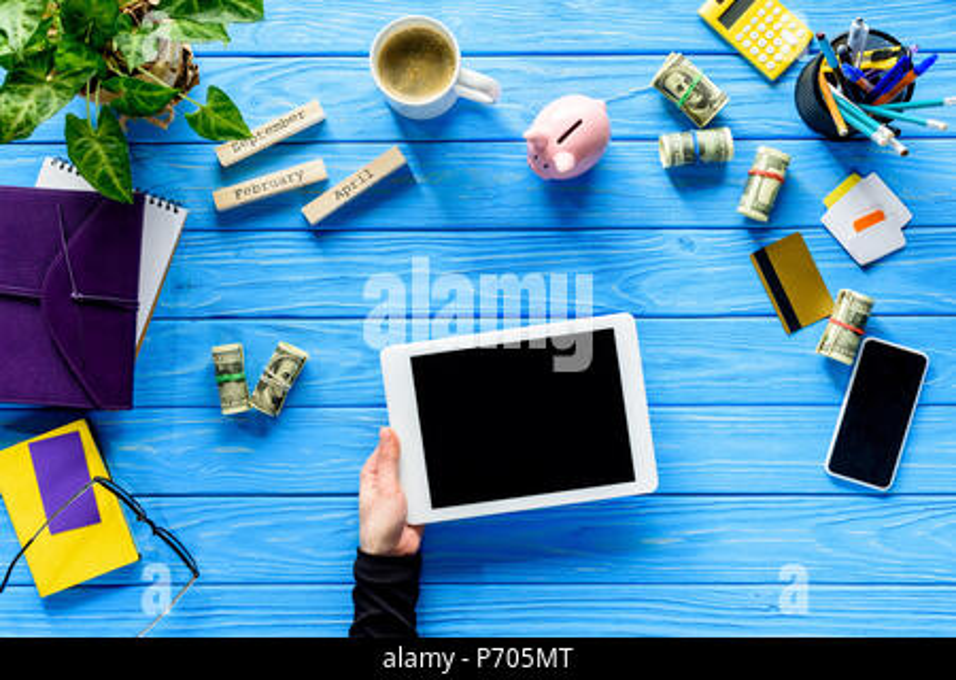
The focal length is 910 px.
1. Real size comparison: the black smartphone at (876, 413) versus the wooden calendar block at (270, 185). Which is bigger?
The black smartphone.
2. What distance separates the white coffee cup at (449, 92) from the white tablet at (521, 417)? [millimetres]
300 mm.
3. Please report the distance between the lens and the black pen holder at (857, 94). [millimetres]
822 mm.
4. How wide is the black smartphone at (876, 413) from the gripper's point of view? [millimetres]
64 mm.
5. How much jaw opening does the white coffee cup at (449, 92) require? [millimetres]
84 mm.
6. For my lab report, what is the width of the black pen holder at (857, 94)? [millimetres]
85 mm.
